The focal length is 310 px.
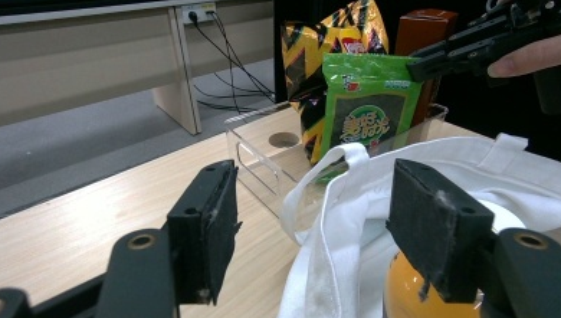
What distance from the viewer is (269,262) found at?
1.017 feet

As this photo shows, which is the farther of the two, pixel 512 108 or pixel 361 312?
pixel 512 108

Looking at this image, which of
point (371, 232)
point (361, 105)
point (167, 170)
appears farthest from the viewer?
point (167, 170)

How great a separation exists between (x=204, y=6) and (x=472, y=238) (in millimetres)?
1652

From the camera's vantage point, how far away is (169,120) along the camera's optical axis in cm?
196.7

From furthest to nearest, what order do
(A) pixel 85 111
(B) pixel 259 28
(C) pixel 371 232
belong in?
(A) pixel 85 111 > (B) pixel 259 28 > (C) pixel 371 232

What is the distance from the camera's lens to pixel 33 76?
1.212m

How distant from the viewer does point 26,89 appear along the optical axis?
1.217m

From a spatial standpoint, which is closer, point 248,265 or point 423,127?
point 248,265

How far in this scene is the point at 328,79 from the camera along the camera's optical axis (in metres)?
0.329

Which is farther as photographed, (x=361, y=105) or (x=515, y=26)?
(x=361, y=105)

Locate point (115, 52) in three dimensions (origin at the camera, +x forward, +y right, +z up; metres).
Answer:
(1.361, -0.709, 0.459)

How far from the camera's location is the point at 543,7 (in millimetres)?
239

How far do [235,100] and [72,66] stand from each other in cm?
98.2

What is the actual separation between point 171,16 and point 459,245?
1.606 m

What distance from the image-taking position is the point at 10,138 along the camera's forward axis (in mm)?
1785

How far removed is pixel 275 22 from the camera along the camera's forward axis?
135.4 cm

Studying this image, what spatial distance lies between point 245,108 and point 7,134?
136.6cm

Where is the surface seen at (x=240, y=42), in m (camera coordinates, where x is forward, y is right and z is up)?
(1.713, -0.215, 0.636)

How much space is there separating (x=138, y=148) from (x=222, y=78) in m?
0.930

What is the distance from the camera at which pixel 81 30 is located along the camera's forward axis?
4.096 ft

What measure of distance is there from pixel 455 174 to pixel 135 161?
159.0 cm

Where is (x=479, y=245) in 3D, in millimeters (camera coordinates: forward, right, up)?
(70, 46, -20)
